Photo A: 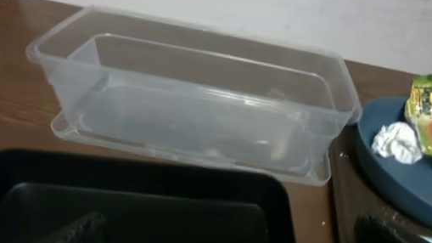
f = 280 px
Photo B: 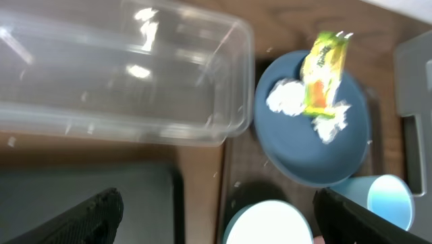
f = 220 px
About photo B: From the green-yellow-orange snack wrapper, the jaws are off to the left as seen in the photo.
